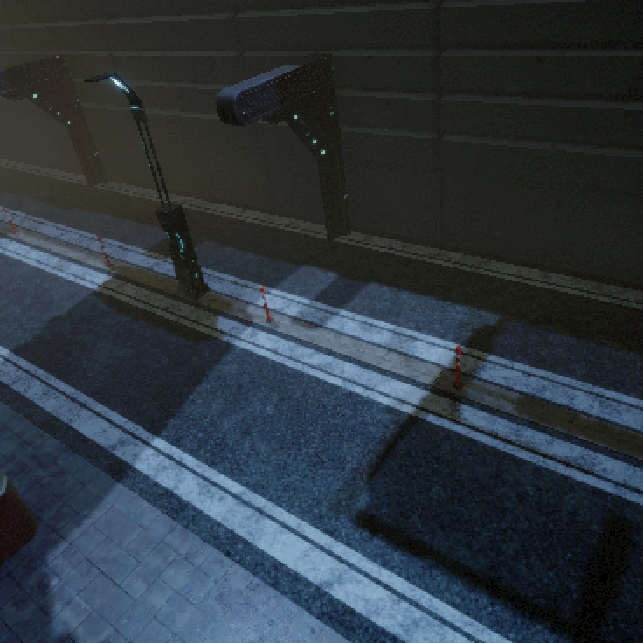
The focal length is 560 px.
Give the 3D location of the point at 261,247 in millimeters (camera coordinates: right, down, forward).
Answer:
(-1791, -2217, 16467)

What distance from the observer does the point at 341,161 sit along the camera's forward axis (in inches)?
594

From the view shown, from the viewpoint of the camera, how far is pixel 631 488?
853cm

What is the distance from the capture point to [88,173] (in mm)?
22405

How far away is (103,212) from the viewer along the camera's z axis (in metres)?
20.3

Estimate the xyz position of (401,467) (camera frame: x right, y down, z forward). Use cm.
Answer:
(132, 241, 939)

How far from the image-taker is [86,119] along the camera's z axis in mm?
21531

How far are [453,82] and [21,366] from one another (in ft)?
38.8

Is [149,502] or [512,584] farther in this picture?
[149,502]

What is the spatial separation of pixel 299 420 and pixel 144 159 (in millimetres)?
14671

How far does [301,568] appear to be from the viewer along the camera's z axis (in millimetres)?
8175

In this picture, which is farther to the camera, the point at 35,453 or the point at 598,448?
the point at 35,453

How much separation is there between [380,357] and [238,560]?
497 centimetres

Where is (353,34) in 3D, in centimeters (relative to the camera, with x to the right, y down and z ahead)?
(76, -683, 1304)

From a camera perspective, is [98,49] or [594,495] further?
[98,49]

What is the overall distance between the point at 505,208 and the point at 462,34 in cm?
408

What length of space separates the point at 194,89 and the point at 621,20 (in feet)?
39.3

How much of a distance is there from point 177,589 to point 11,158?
87.5ft

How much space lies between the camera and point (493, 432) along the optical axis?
9741mm

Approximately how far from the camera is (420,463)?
9403mm

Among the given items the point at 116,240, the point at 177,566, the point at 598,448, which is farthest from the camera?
the point at 116,240

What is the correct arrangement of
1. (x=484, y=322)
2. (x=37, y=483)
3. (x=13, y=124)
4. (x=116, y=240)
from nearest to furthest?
(x=37, y=483) < (x=484, y=322) < (x=116, y=240) < (x=13, y=124)

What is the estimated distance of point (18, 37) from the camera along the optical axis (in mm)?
21256
